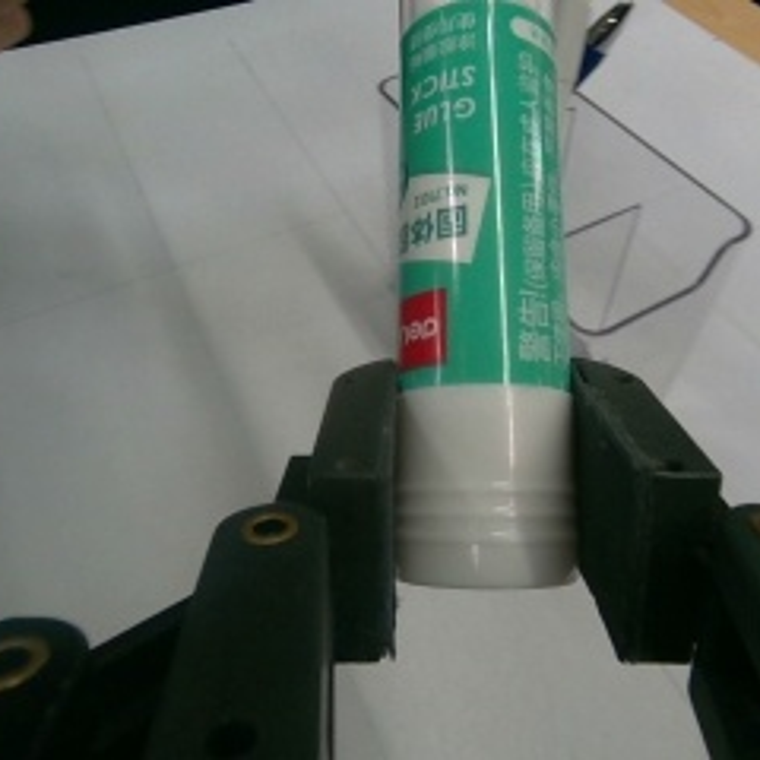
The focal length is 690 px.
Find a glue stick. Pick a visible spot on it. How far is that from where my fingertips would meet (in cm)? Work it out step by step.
Where the fingertips would meet: at (474, 419), depth ≈ 11.2 cm
Glue stick: at (482, 327), depth ≈ 9.2 cm
Forward = object depth − fingertip depth = 9.2 − 11.2 = -2.0 cm
Right of the fingertips ≈ 0.0 cm
Down from the fingertips ≈ -1.3 cm
Distance = √(forward² + right² + down²) = √((-2.0)² + 0.0² + (-1.3)²) = 2.4 cm
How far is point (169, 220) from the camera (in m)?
0.357
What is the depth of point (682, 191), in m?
0.219
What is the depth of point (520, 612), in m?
0.234
